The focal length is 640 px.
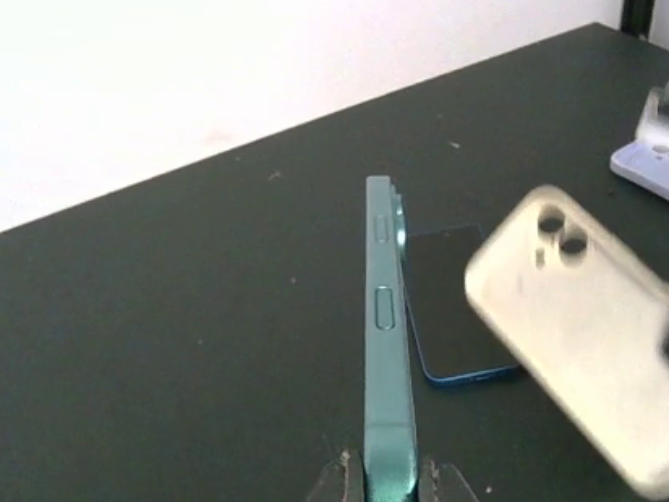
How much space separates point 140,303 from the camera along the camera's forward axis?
1.671 ft

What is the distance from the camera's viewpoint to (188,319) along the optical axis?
0.485m

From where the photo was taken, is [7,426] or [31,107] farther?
[31,107]

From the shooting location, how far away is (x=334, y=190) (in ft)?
1.929

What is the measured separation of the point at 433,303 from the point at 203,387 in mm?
168

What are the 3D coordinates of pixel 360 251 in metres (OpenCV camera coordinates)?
(0.022, 0.001, 0.513)

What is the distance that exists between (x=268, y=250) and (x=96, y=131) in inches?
8.94

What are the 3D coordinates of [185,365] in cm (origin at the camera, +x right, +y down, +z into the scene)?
(-10.3, 8.0, 45.0)

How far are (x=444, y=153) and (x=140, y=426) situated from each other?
14.39 inches

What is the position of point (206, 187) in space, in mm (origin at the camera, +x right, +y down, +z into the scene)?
(-122, -61, 626)

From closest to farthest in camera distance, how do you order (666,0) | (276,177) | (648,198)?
(648,198) → (276,177) → (666,0)

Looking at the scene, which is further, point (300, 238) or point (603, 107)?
point (603, 107)

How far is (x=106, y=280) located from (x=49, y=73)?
0.198 meters

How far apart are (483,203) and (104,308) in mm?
320

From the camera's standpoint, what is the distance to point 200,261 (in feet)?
1.764

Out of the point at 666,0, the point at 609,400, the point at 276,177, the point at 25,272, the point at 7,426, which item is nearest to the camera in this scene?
the point at 609,400

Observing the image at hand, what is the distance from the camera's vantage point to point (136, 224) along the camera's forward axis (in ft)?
1.952

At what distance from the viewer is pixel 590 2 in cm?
78.4

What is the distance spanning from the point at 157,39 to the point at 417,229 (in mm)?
301

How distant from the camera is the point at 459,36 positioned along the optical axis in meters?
0.739

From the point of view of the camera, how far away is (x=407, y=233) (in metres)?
0.523

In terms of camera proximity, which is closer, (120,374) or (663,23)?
(120,374)

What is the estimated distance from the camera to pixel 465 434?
36.8 centimetres
